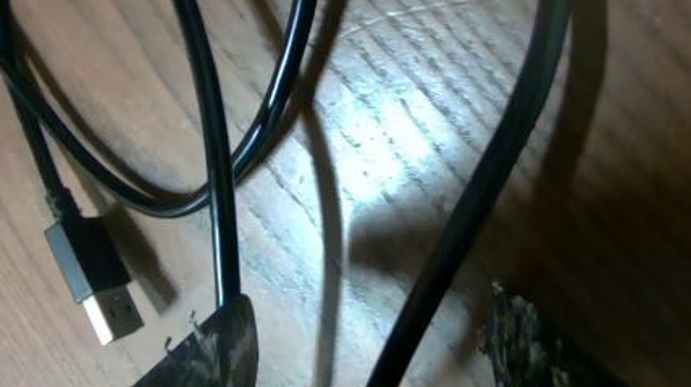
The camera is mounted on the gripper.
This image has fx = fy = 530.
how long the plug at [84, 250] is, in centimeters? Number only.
3.6
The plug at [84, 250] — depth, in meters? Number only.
0.134
